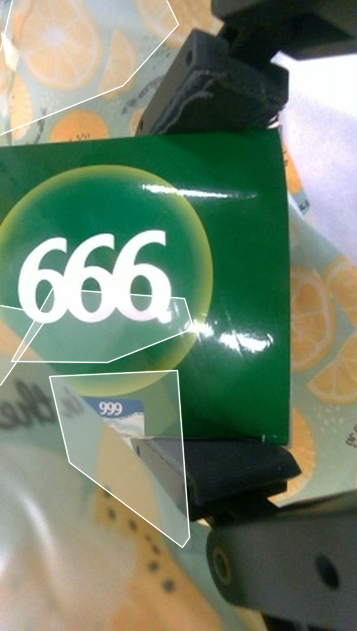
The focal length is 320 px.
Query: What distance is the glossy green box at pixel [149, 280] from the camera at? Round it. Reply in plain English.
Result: Estimated at 0.07 m.
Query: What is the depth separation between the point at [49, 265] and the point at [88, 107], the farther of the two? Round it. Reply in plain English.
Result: Roughly 0.12 m farther from the camera.
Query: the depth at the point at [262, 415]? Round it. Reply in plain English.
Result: Looks like 0.07 m.
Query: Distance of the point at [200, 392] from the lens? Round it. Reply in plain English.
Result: The point at [200, 392] sits about 0.07 m away.
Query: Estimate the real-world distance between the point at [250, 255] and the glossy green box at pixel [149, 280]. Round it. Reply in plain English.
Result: Roughly 0.02 m.
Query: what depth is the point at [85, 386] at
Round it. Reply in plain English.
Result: About 0.07 m from the camera.
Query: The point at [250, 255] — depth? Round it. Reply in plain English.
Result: Approximately 0.06 m.
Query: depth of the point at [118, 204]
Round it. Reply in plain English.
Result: I'd say 0.07 m.
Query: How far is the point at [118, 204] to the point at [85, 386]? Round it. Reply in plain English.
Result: Somewhere around 0.04 m.
